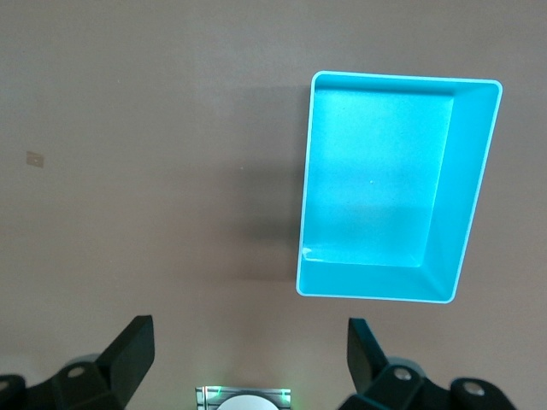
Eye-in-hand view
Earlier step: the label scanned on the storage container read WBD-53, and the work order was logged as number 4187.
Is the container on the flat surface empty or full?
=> The container appears to be empty.
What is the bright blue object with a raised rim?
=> A rectangular plastic bin
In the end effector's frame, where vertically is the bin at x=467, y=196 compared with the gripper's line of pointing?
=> Up by 3.8 cm
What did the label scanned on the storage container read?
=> WBD-53
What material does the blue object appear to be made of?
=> Plastic
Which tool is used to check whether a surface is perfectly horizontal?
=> A spirit level
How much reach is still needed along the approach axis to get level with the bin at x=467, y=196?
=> 30.7 cm
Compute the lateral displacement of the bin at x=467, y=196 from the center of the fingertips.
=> Right by 28.6 cm
